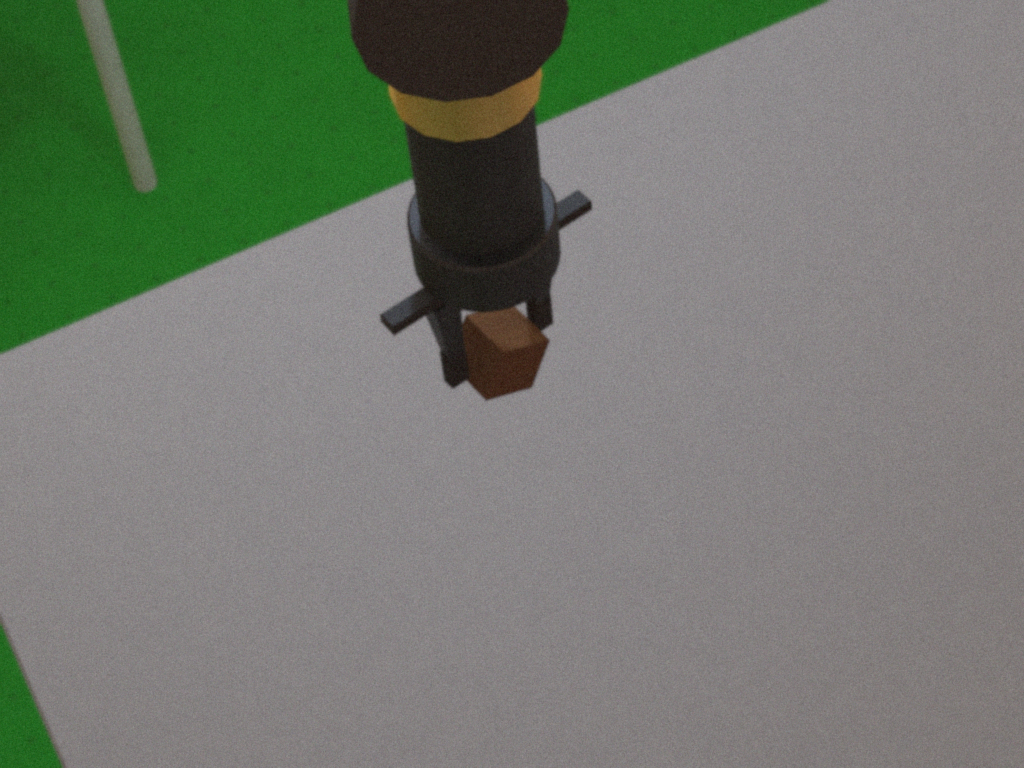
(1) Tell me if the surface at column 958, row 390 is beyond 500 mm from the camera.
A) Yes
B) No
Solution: A)
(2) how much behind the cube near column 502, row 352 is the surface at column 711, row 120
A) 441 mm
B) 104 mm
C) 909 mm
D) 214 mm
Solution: A)
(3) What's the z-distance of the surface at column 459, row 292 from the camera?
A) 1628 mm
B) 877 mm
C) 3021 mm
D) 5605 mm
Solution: B)
